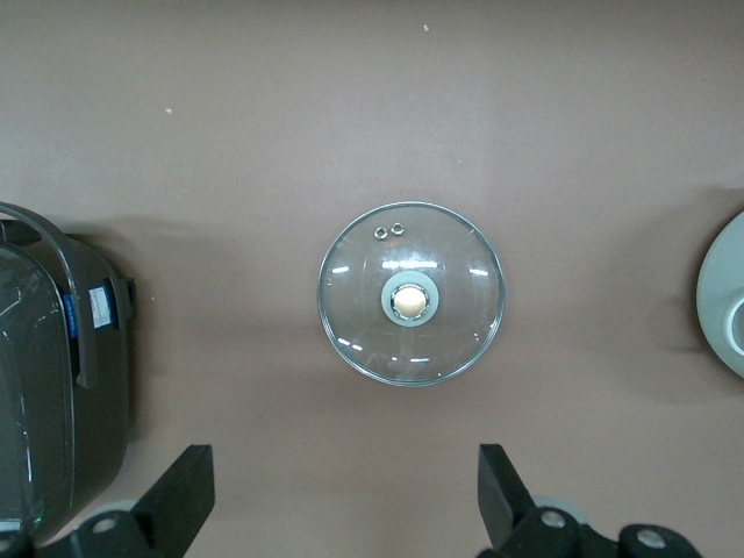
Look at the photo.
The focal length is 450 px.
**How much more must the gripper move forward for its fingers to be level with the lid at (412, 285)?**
40.3 cm

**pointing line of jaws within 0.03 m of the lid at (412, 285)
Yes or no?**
no

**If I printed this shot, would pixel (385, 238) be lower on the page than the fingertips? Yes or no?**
no

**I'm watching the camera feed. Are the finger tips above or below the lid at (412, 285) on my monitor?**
below

